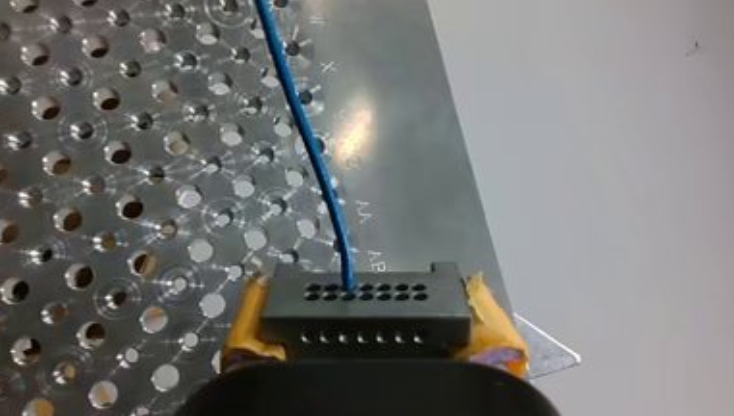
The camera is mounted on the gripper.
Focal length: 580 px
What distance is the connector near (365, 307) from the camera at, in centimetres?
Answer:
10.4 cm
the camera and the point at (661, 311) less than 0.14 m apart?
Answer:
No
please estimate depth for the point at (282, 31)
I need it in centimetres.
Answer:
22.8 cm
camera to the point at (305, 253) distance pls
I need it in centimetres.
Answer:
21.5 cm
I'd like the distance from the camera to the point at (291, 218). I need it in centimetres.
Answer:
21.6 cm
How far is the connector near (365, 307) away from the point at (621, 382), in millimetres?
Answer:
196 mm
